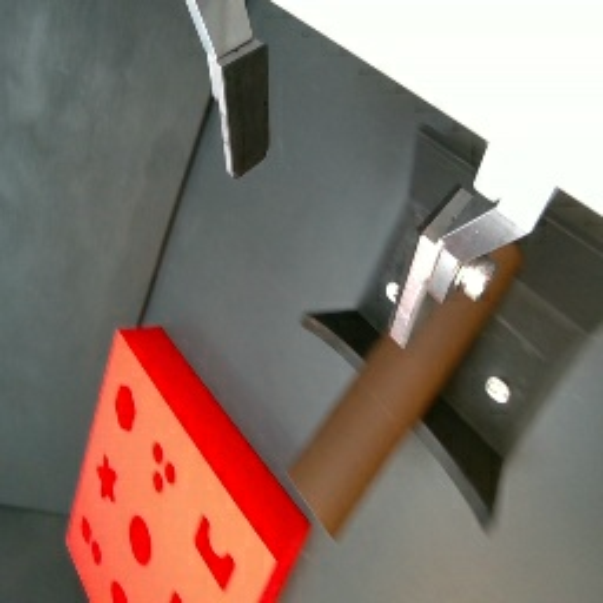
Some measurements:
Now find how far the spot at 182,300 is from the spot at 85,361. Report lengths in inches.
5.6
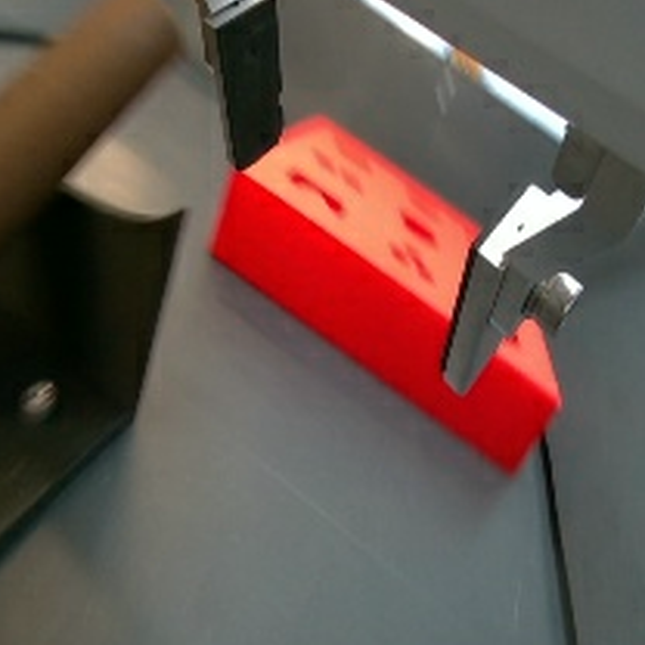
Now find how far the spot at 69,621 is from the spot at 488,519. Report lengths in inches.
8.3
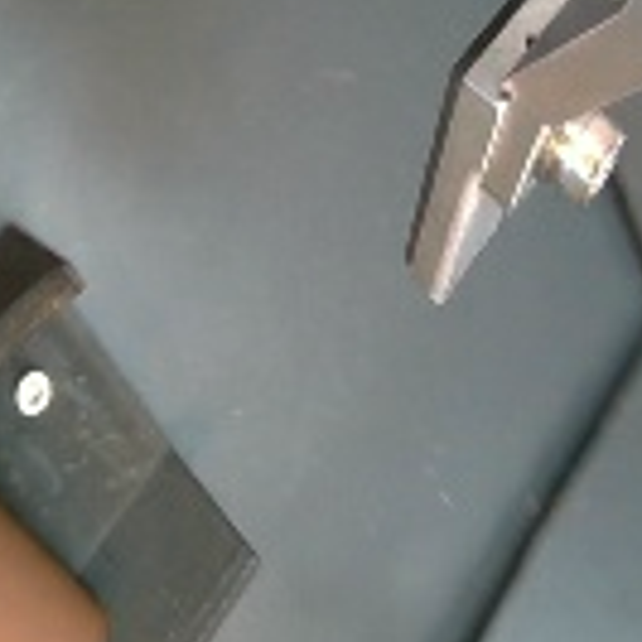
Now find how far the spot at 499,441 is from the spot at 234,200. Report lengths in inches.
6.0
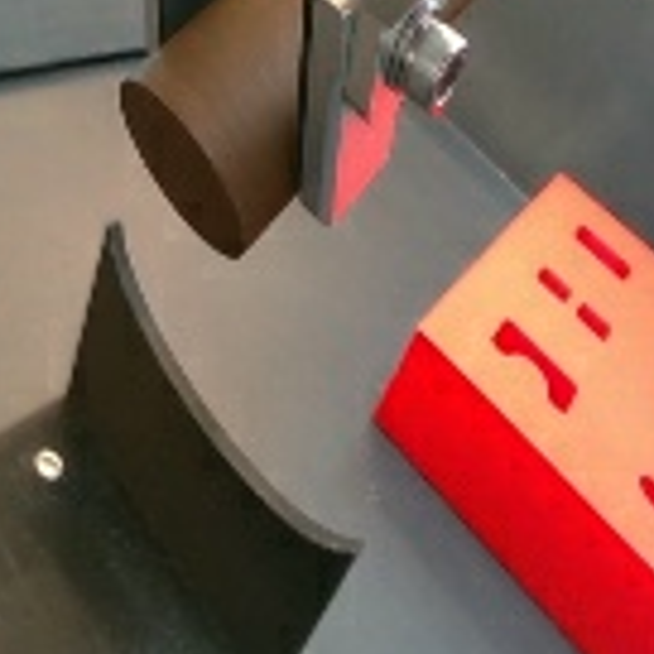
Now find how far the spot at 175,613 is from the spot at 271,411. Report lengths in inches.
4.1
